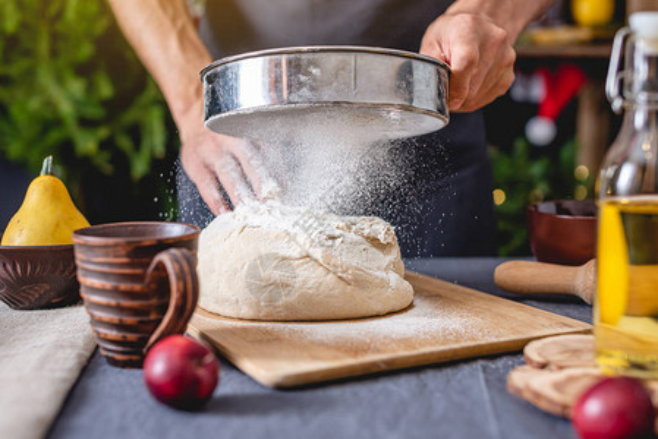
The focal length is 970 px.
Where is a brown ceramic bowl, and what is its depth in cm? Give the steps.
Position in the image: (563, 231)
Edges: (528, 226), (595, 236)
Size in the image = √((595 − 528)² + (236 − 226)²) = 68 px
Actual size ≈ 7.0 cm
Depth = focal length × actual size / size in the image = 970 × 7.0 / 68 = 99.9 cm
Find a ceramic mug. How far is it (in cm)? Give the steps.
Position in the image: (137, 284)
Edges: (123, 366), (147, 221)
Size in the image = √((147 − 123)² + (366 − 221)²) = 147 px
Actual size ≈ 11.1 cm
Depth = focal length × actual size / size in the image = 970 × 11.1 / 147 = 73.2 cm
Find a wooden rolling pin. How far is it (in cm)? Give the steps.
Position in the image: (547, 278)
Edges: (494, 275), (595, 281)
Size in the image = √((595 − 494)² + (281 − 275)²) = 101 px
Actual size ≈ 10.1 cm
Depth = focal length × actual size / size in the image = 970 × 10.1 / 101 = 97.0 cm
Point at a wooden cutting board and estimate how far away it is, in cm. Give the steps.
Position in the image: (381, 337)
Edges: (188, 331), (589, 325)
Size in the image = √((589 − 188)² + (331 − 325)²) = 401 px
Actual size ≈ 33.0 cm
Depth = focal length × actual size / size in the image = 970 × 33.0 / 401 = 79.8 cm
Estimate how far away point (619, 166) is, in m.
0.707
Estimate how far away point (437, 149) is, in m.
1.192
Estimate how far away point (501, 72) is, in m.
0.985
